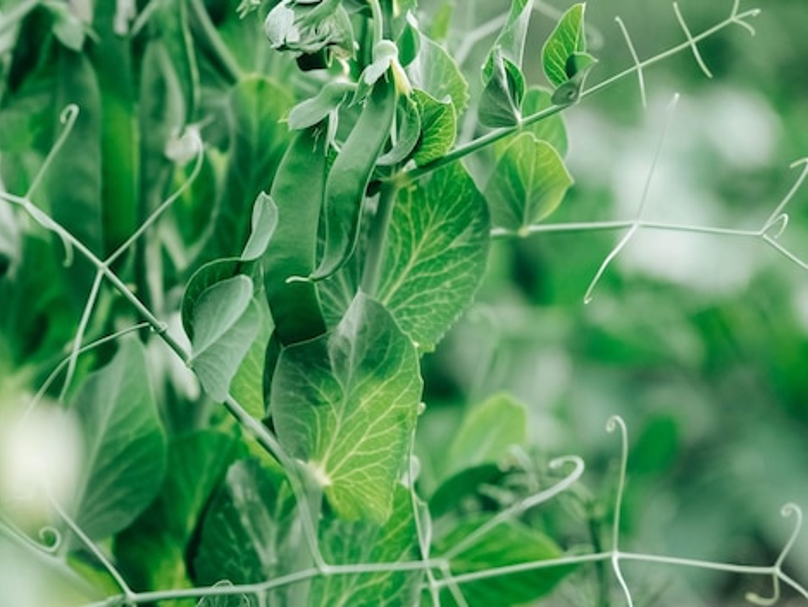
depth to the green pea pod near (x=295, y=240): 0.594 meters.
depth to the thin tendril near (x=641, y=204): 0.684 meters.
depth to the green leaf near (x=350, y=407): 0.619 meters.
